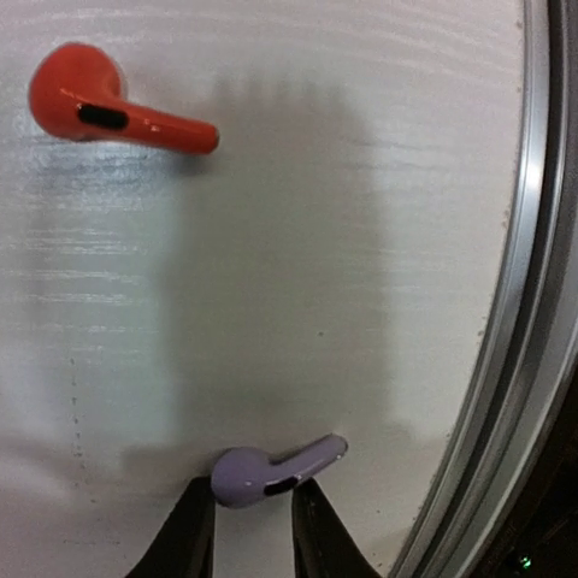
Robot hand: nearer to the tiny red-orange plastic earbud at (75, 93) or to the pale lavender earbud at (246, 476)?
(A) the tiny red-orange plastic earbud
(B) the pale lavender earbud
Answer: B
